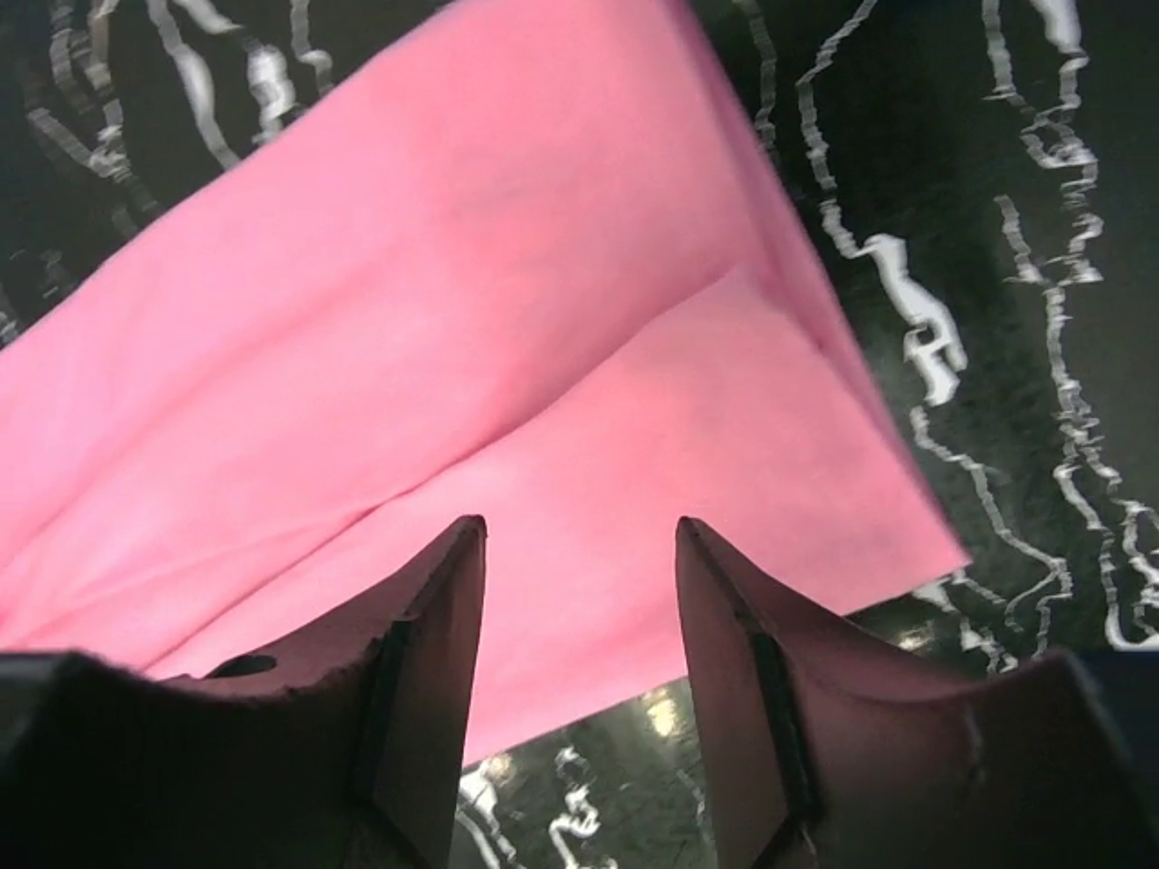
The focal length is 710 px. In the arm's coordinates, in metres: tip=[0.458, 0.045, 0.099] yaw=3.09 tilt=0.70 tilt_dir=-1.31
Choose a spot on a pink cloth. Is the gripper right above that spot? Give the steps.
Pink cloth: pixel (513, 288)
Spot straight below the gripper: (647, 449)
Offset right in the picture ≈ -0.043 m
Offset up in the picture ≈ 0.051 m
Picture right, in the arm's axes = (cos(yaw), sin(yaw)) = (cos(3.09), sin(3.09)) = (-0.999, 0.052)
Picture up, in the arm's axes = (-sin(yaw), cos(yaw)) = (-0.052, -0.999)
Move = offset right * picture right + offset up * picture up = -0.043 * (-0.999, 0.052) + 0.051 * (-0.052, -0.999) = (0.040, -0.053) m
New position = tip + move = (0.458, 0.045) + (0.040, -0.053) = (0.498, -0.008) m
Length of the move = sqrt(0.040^2 + (-0.053)^2) = 0.066 m
Lined up (within 0.02 m)? 0.066 >= 0.02, so no
